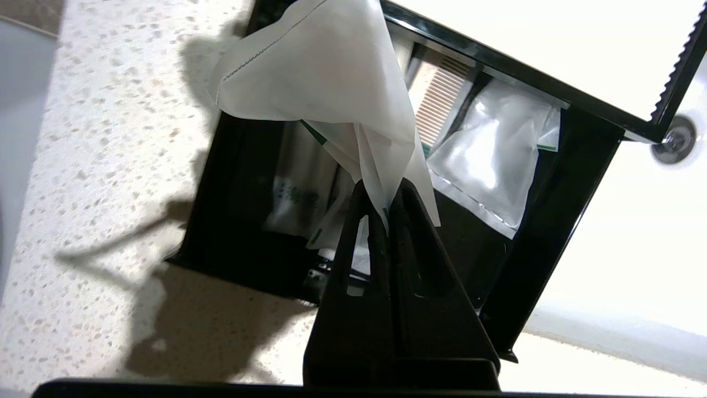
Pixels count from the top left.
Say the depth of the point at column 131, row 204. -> around 8.6 in
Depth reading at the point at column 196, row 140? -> around 8.6 in
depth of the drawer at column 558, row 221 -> around 8.5 in
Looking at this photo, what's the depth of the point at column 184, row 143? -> around 8.5 in
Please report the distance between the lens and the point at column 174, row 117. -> around 8.4 in
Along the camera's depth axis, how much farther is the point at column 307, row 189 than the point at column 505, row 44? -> around 1.6 in
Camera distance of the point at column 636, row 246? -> around 17.3 in
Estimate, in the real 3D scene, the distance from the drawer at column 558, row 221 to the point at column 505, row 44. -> around 4.4 in
